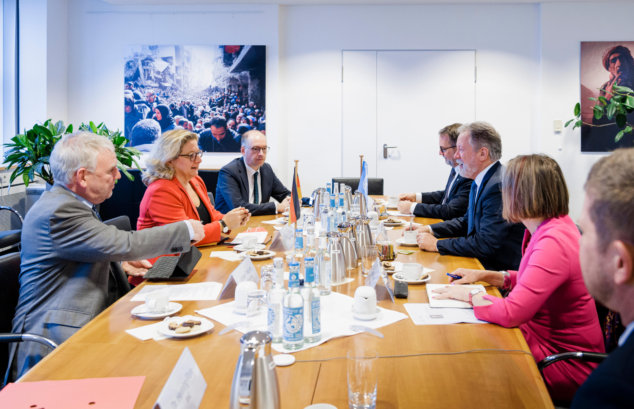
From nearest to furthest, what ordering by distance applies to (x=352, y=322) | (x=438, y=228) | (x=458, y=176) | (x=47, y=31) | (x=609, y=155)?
(x=609, y=155) < (x=352, y=322) < (x=438, y=228) < (x=458, y=176) < (x=47, y=31)

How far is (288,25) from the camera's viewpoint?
657 centimetres

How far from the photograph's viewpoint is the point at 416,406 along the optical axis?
1.09 meters

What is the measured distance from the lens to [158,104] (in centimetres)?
656

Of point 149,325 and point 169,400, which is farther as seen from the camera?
point 149,325

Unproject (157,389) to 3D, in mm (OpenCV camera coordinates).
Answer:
(-380, 440, 1174)

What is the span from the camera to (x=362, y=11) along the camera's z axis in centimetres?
647

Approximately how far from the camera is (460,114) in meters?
6.52

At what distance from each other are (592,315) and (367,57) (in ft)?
17.7

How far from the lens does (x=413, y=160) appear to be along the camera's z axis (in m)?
6.65

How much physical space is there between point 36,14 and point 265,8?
2.82 metres

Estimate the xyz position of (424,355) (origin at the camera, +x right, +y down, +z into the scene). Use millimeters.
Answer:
(292, 413, 1343)

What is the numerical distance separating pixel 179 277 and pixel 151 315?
47 cm

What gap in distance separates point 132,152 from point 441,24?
4.22m

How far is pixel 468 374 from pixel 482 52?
6011 mm

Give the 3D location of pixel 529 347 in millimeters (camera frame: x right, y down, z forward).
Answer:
(675, 456, 1567)

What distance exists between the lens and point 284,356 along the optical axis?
51.7 inches

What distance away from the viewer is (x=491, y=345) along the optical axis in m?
1.41

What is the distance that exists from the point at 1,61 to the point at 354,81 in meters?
4.40

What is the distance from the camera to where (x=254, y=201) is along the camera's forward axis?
4.71 meters

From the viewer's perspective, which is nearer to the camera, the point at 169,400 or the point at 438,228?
the point at 169,400

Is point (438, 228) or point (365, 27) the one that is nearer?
point (438, 228)

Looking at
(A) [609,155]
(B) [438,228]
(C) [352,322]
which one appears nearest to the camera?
(A) [609,155]
